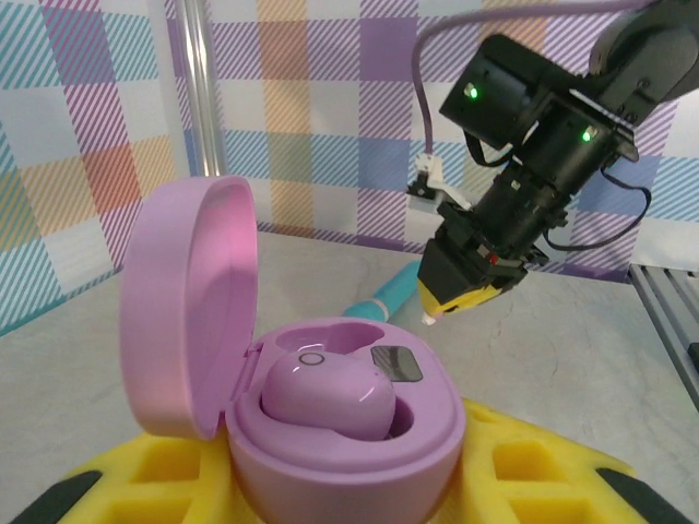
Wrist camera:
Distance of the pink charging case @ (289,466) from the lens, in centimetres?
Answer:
About 5.6 centimetres from the camera.
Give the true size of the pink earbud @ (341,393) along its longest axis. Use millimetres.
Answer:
20 millimetres or so.
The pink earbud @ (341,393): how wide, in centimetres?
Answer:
Roughly 1.2 centimetres.
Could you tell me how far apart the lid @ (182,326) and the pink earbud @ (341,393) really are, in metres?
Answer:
Roughly 0.025 metres.
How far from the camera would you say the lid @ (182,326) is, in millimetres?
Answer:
I'd say 51 millimetres.
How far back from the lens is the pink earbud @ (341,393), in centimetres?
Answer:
Approximately 6.3 centimetres.
